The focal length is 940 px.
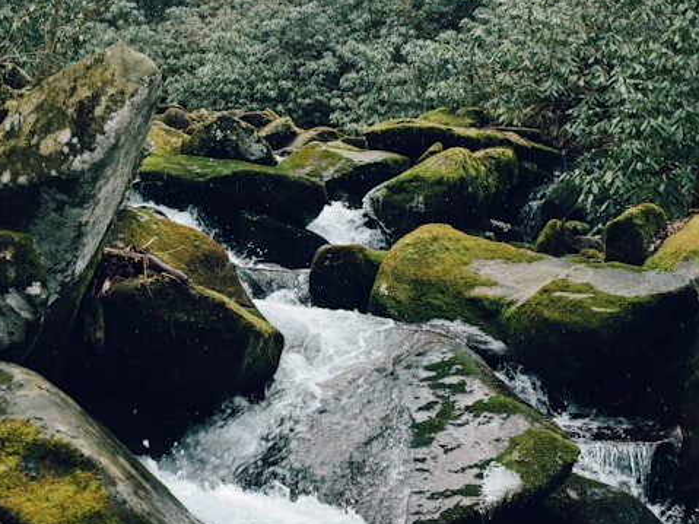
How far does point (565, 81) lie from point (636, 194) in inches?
169

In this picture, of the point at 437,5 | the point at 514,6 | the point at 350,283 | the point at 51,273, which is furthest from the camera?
the point at 437,5

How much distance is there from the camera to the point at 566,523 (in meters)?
6.99

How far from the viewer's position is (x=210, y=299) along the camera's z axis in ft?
24.8

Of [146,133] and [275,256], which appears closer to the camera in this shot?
[146,133]

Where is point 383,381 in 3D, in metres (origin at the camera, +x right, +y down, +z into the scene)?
(0.29, 1.05, 8.18)

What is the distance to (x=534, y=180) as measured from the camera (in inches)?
603

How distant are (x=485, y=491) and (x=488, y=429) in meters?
0.66

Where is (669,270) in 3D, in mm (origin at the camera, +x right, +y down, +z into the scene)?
(3403, 104, 10310)

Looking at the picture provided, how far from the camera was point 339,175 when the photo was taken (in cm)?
1449

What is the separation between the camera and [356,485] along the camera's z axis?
716 cm

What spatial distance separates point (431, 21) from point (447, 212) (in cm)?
921

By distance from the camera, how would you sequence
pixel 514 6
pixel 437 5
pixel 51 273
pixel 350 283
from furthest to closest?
1. pixel 437 5
2. pixel 514 6
3. pixel 350 283
4. pixel 51 273

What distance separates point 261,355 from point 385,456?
1422 mm

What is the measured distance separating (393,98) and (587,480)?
41.8 ft

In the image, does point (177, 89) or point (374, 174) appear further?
point (177, 89)

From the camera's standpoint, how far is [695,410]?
8.26 metres

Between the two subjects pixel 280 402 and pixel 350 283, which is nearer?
pixel 280 402

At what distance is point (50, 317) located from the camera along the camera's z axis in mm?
6351

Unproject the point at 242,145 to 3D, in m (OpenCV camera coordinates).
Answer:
(-1.60, -1.73, 13.97)

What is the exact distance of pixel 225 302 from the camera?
7694 mm

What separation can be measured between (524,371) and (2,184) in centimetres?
536

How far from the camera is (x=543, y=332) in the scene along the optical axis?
9.21 metres
